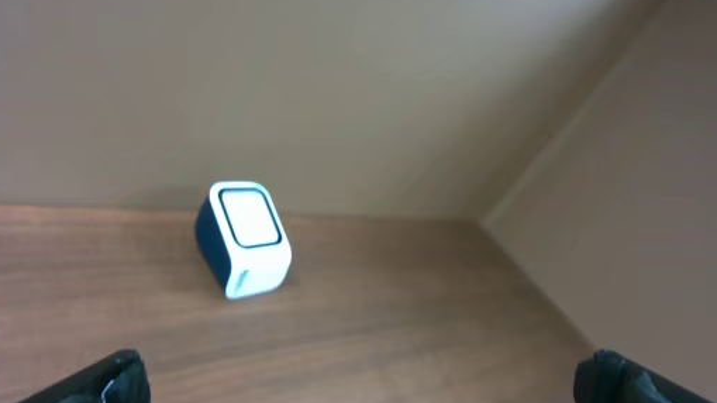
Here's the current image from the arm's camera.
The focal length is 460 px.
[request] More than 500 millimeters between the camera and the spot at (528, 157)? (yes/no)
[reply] yes
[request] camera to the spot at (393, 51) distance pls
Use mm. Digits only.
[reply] 621
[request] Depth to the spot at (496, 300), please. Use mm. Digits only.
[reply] 872
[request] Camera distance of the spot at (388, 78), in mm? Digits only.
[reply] 649
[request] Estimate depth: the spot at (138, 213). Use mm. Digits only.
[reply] 585
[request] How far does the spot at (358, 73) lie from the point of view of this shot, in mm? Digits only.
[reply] 618
